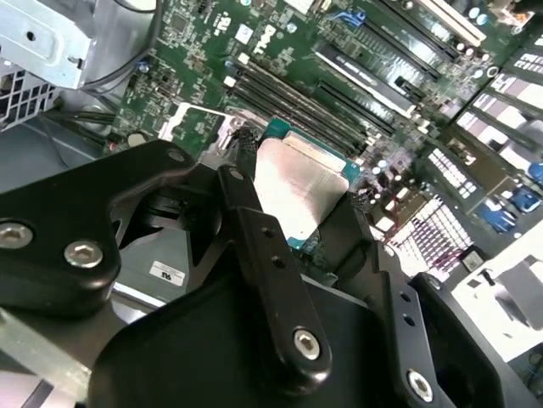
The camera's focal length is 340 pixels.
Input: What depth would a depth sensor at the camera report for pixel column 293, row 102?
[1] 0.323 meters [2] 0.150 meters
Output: [1] 0.323 meters
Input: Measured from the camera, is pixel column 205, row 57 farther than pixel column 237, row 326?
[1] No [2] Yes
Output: [2] Yes
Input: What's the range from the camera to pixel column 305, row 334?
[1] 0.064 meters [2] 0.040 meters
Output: [1] 0.064 meters
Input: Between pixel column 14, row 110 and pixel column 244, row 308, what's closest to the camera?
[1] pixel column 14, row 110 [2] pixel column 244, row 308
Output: [2] pixel column 244, row 308
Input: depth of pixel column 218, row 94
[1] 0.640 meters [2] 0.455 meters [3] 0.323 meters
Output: [3] 0.323 meters
